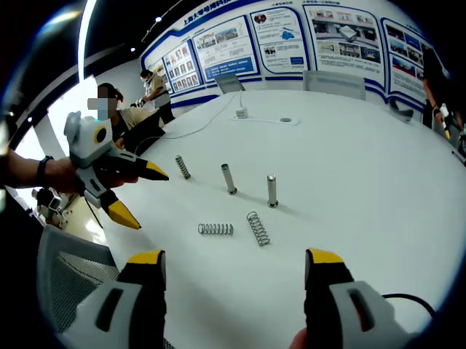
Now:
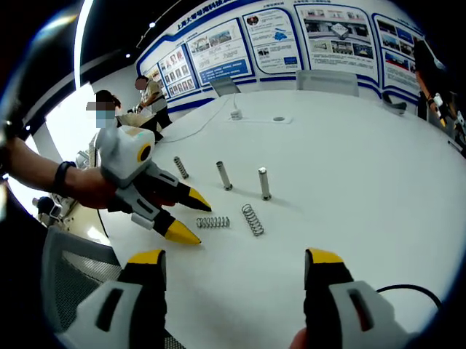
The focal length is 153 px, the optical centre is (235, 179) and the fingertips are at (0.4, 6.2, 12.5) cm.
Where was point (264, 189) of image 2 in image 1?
[272, 196]
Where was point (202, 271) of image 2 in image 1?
[203, 275]
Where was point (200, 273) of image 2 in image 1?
[201, 276]
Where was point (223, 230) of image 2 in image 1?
[227, 238]
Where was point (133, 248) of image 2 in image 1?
[132, 248]
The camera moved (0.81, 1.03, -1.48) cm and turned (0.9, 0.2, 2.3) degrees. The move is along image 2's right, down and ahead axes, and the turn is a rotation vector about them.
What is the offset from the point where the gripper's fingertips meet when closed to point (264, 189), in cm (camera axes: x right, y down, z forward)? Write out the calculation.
Same point in image 1: (272, 196)
Lens distortion: small
Corrected for the turn = (272, 196) rotated by (-0.9, -0.2, -2.3) degrees = (272, 197)
Parallax in x = 272 - 264 = 8 px, too small to triangulate
Estimated depth: about 23.1 cm
Right of the camera = (x - centre x) * depth / focal length = (264 - 235) * 23.1 / 153 = 4.4 cm
Down from the camera = (y - centre y) * depth / focal length = (189 - 179) * 23.1 / 153 = 1.5 cm
Offset = (right, down, depth) - fingertips = (4.4, 1.5, 23.1) - (0.4, 6.2, 12.5) = (4.0, -4.7, 10.6) cm
Is that point where the fingertips would close? no
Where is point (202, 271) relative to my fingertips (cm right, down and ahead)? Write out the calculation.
Same point in image 1: (203, 275)
Lens distortion: too large to triangulate
Estimated depth: about 17.5 cm
Right of the camera: about -4.5 cm
Down from the camera: about 12.3 cm
Offset = (right, down, depth) - fingertips = (-4.5, 12.3, 17.5) - (0.4, 6.2, 12.5) = (-4.9, 6.1, 5.0) cm
Is that point where the fingertips would close? no
